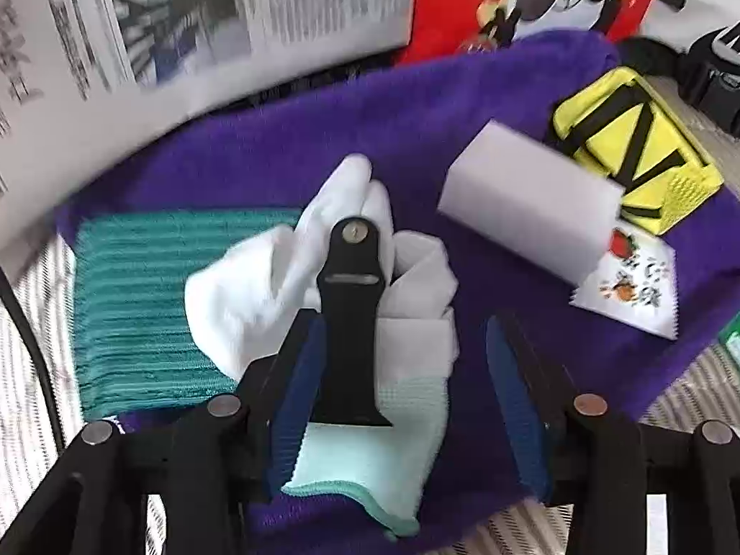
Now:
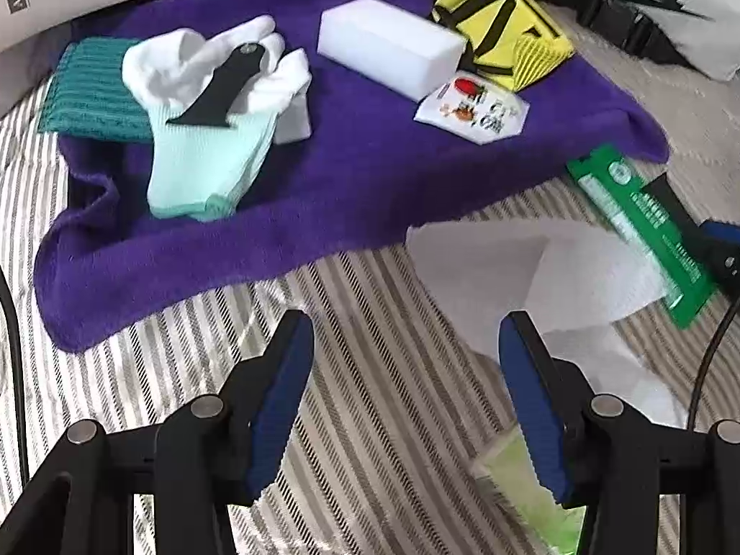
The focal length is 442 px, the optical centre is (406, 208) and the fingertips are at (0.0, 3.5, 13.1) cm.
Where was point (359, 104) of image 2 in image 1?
[499, 290]
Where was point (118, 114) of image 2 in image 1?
[196, 379]
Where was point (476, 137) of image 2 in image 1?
[641, 321]
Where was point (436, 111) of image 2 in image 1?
[596, 293]
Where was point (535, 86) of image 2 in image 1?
[679, 226]
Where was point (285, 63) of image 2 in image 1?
[412, 254]
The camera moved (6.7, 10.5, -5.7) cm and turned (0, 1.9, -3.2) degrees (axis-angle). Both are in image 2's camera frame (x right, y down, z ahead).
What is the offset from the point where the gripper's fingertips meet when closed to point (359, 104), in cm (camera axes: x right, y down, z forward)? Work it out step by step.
Match in image 1: (499, 290)
Lens distortion: small
With the camera's turn undone = (499, 290) rotated by (0, -1.9, 3.2) degrees = (479, 294)
Disparity in y = 294 − 104 = 190 px
Pixels from centre = 294 − 208 = 86 px
Depth = (focal length × move down − pixels from centre × move ahead) ÷ disparity = (442 × 10.5 − 86 × (-5.7)) ÷ 190 = (4641 − (-490.2)) ÷ 190 = 5131.2 ÷ 190 = 27.0 cm
Right of the camera = (x − centre x) × depth ÷ focal length = (359 − 406) × 27.0 ÷ 442 = -2.9 cm
Down from the camera = (y − centre y) × depth ÷ focal length = (104 − 208) × 27.0 ÷ 442 = -6.4 cm
From the fingertips = (right, down, depth) − fingertips = (-2.9, -6.4, 27.0) − (0.0, 3.5, 13.1) = (-2.9, -9.9, 13.9) cm
If I closed now, would that point be between the fingertips? no
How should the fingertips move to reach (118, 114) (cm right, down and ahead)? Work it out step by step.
Match in image 1: (196, 379)
Lens distortion: too large to triangulate
Estimated depth ≈ 19.0 cm
Right of the camera ≈ -14.9 cm
Down from the camera ≈ -4.9 cm
From the fingertips = (right, down, depth) − fingertips = (-14.9, -4.9, 19.0) − (0.0, 3.5, 13.1) = (-14.9, -8.4, 5.9) cm
If I closed now, would that point be between the fingertips? no
